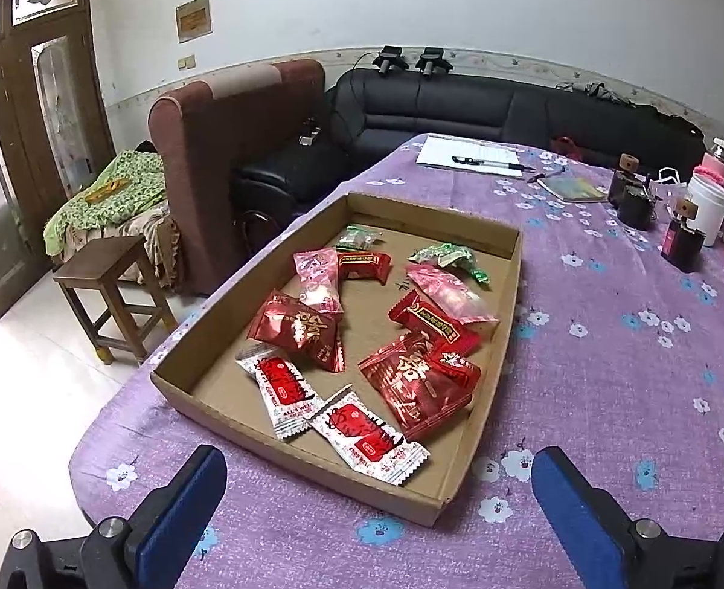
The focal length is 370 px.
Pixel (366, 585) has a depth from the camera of 14 cm.
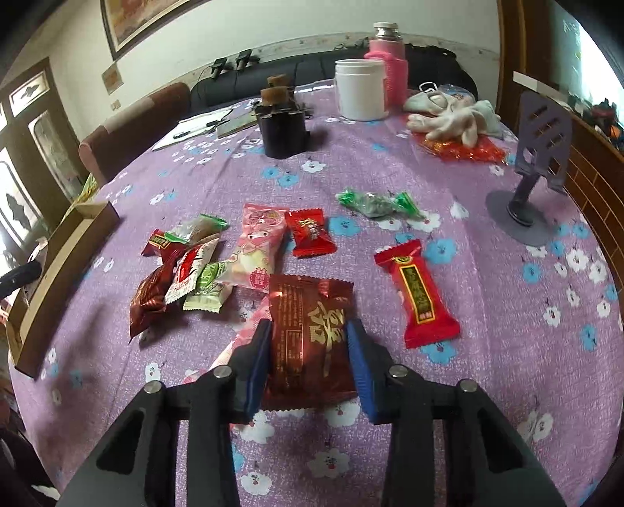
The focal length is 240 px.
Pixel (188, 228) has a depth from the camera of 19 cm.
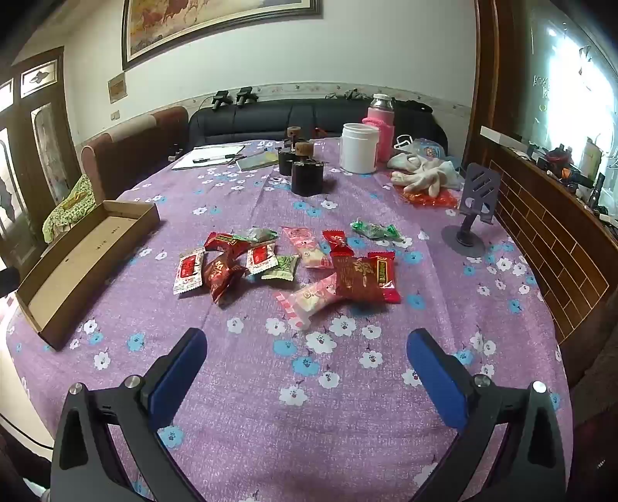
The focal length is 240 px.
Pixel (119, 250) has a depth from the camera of 28 cm.
